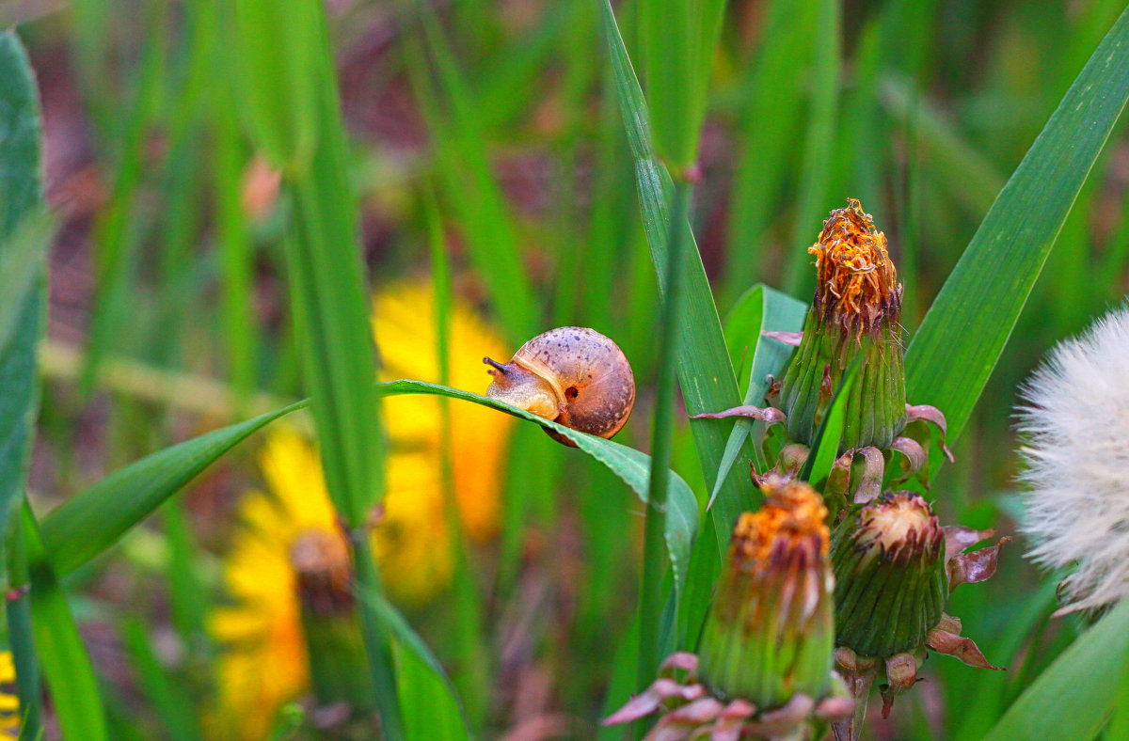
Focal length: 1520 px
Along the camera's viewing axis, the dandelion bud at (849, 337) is 12 cm out.
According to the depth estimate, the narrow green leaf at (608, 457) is 12 cm from the camera.
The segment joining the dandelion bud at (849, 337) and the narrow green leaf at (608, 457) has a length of 2 cm.
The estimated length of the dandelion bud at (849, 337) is 2 cm.
